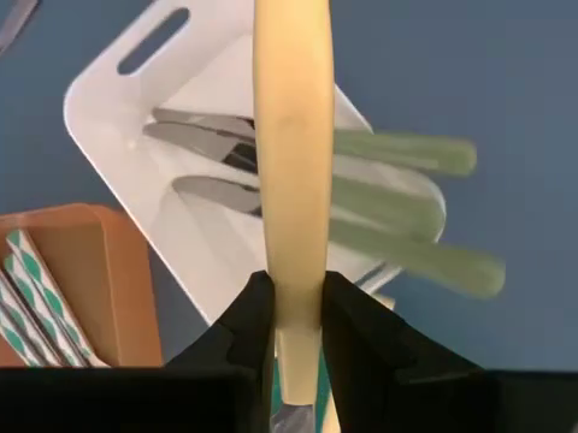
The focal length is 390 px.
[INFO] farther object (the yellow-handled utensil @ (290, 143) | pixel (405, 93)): Pixel (405, 93)
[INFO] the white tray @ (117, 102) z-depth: 0.249 m
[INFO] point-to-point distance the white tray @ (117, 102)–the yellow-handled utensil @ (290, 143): 0.205 m
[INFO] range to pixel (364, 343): 0.070 m
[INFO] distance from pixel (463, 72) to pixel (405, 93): 0.040 m
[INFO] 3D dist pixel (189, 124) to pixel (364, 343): 0.245 m
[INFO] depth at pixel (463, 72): 0.275 m
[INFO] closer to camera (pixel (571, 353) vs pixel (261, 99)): Pixel (261, 99)
